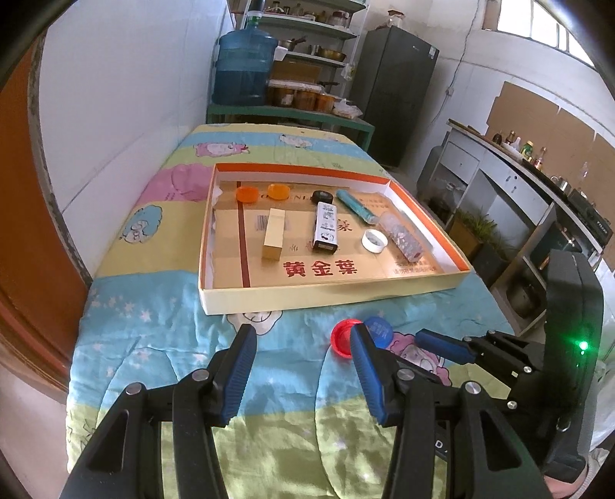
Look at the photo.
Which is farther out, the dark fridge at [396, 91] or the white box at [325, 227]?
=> The dark fridge.
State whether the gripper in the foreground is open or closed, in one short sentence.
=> The gripper is open.
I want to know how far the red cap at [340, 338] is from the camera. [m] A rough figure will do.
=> Approximately 0.18 m.
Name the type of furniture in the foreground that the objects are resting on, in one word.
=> Table
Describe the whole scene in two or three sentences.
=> A shallow box with an orange rim sits on a table covered by a colourful cartoon-patterned cloth, holding a wooden block, round caps, a teal tube and other small items. A red cap and a blue cap lie on the cloth in front of it, near black gripper fingers with blue pads. Behind are shelves of cookware, a large blue water bottle, a dark fridge and a cluttered counter.
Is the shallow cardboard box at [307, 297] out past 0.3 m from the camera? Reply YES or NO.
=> NO.
